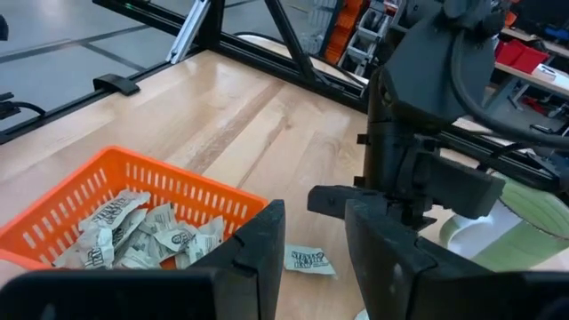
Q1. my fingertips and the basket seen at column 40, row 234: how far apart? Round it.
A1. around 21 centimeters

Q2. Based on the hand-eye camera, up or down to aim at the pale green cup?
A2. down

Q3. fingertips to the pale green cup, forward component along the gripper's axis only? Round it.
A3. around 13 centimeters

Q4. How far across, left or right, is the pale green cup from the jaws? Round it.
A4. right: 20 centimeters

